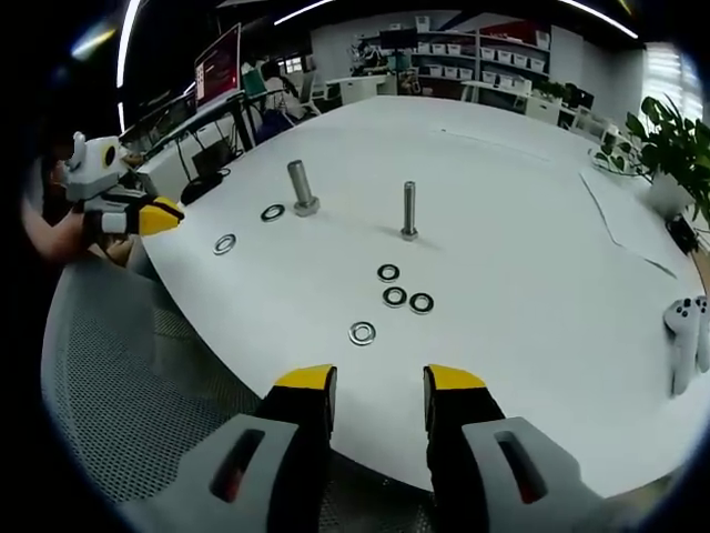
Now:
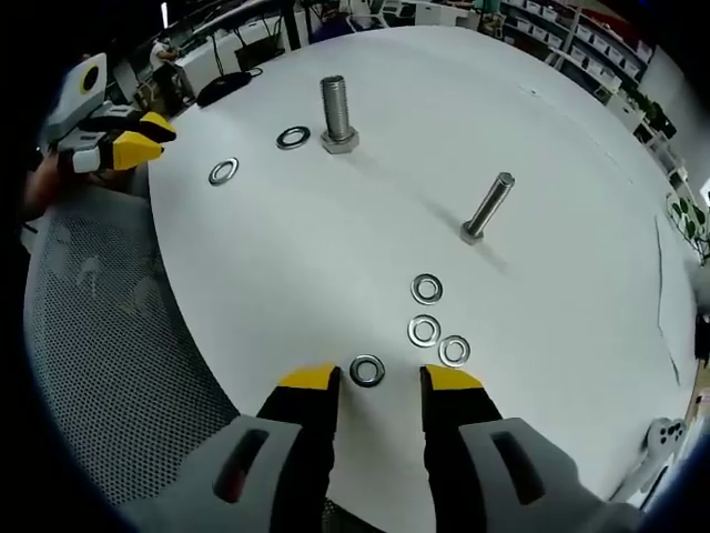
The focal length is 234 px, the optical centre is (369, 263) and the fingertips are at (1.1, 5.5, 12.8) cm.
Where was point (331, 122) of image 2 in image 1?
[299, 193]
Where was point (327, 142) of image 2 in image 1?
[299, 209]
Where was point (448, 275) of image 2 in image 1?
[400, 262]
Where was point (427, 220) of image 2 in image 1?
[376, 236]
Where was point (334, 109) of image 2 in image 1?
[299, 184]
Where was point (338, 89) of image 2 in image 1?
[300, 169]
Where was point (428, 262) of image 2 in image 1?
[383, 258]
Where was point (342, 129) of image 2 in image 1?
[307, 197]
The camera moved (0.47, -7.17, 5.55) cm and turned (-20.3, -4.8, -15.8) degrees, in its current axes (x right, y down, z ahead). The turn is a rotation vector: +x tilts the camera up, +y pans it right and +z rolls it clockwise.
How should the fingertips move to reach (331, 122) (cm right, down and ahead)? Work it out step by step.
In image 1: (299, 193)
Lens distortion: too large to triangulate
Estimated depth ≈ 16.3 cm
Right of the camera ≈ -3.1 cm
Down from the camera ≈ -11.4 cm
Offset = (right, down, depth) − fingertips = (-3.1, -11.4, 16.3) − (1.1, 5.5, 12.8) = (-4.2, -16.9, 3.5) cm
Between the fingers? no
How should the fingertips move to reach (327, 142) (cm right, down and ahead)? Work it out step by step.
In image 1: (299, 209)
Lens distortion: too large to triangulate
Estimated depth ≈ 17.9 cm
Right of the camera ≈ -3.6 cm
Down from the camera ≈ -10.3 cm
Offset = (right, down, depth) − fingertips = (-3.6, -10.3, 17.9) − (1.1, 5.5, 12.8) = (-4.7, -15.8, 5.1) cm
Between the fingers? no
